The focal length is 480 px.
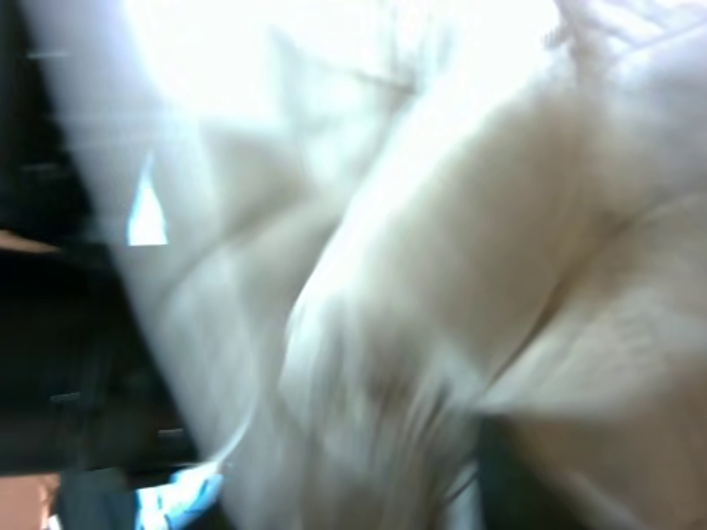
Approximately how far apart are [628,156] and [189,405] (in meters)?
0.145

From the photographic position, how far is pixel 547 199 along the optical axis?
0.462 feet

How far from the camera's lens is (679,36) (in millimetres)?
139

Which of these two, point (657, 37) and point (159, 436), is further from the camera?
point (657, 37)

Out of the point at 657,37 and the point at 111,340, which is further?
the point at 657,37

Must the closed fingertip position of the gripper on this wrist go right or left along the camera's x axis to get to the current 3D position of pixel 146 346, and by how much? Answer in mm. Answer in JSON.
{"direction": "left", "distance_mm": 55}

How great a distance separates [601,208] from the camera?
5.67 inches

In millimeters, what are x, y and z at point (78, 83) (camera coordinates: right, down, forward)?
(-60, -40, 108)

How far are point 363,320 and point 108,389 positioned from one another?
0.062m

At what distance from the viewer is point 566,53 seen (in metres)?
0.147

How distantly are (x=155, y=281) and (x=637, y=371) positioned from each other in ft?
0.441

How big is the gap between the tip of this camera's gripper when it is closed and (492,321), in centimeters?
5.4

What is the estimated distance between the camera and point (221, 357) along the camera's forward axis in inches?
4.98

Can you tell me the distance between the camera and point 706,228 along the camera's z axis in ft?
0.453

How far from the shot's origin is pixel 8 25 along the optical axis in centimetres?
9.9

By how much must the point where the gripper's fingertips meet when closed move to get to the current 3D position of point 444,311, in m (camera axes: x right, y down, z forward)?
(0.019, -0.022, 0.035)

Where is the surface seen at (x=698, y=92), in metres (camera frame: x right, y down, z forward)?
(0.105, -0.053, 0.137)

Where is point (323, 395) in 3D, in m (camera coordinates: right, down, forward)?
(-0.007, 0.033, 0.123)

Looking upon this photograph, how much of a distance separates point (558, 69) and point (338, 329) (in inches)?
4.18

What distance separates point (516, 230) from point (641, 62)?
0.068m

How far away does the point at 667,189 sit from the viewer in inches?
5.57

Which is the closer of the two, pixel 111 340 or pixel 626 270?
pixel 111 340

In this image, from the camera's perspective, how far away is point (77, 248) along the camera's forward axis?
116 millimetres

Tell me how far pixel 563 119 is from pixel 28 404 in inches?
6.26
